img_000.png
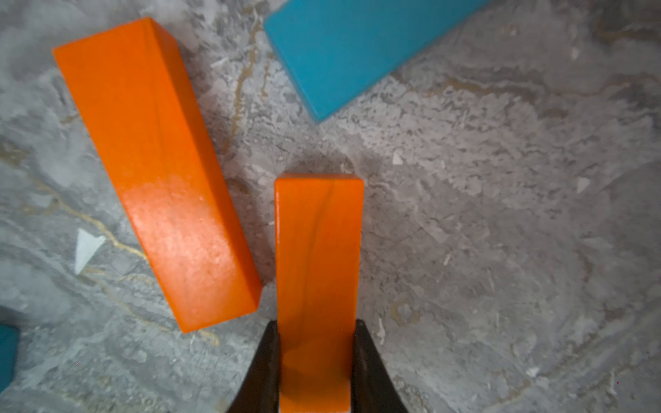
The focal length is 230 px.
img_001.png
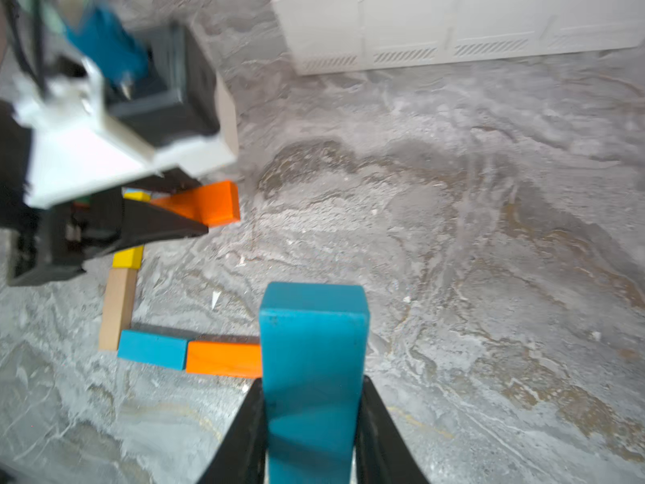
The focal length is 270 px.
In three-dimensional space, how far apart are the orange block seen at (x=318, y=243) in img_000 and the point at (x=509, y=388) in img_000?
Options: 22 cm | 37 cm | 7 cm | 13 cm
13 cm
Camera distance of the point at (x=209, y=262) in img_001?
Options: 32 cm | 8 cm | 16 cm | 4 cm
32 cm
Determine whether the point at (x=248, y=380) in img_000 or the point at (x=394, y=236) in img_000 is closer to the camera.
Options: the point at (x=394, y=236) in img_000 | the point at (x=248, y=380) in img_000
the point at (x=248, y=380) in img_000
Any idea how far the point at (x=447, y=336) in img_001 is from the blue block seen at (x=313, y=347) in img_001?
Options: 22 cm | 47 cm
22 cm
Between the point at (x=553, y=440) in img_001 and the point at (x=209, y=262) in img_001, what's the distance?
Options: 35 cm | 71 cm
35 cm
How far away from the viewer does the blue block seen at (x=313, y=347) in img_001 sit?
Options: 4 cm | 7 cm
7 cm
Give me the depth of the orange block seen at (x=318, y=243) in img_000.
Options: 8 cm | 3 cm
8 cm
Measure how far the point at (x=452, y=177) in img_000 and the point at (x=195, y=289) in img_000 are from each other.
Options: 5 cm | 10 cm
10 cm
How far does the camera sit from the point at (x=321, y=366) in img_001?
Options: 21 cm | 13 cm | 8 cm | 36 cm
8 cm
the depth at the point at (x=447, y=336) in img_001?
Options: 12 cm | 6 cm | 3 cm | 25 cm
25 cm
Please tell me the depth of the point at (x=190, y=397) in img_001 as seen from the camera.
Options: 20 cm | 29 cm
29 cm
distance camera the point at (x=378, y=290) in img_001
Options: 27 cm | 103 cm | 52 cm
27 cm
